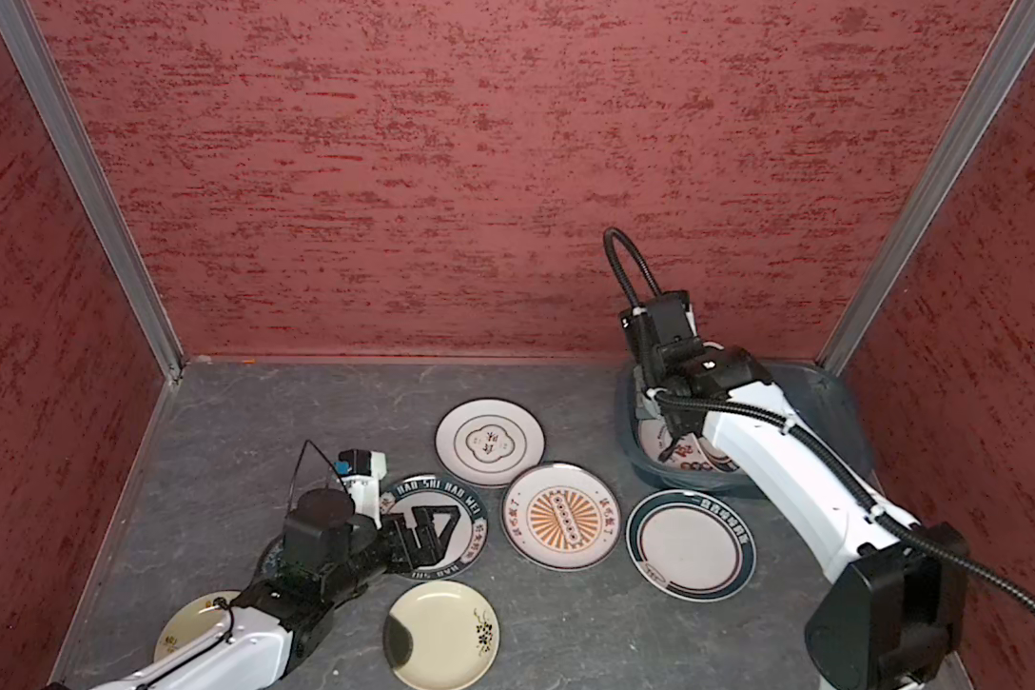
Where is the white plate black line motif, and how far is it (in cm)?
(489, 440), 112.7 cm
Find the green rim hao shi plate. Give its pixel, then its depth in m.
(466, 543), 0.998 m
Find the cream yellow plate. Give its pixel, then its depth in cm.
(457, 633), 91.7 cm
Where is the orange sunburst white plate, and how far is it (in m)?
(555, 512), 1.036 m
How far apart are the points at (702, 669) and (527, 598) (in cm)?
24.4
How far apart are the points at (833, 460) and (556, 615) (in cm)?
48.5
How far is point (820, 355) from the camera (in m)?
1.286
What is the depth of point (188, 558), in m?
0.989
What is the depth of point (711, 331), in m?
1.227
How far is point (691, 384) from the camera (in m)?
0.635
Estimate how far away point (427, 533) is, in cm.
75.9
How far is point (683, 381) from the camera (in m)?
0.637
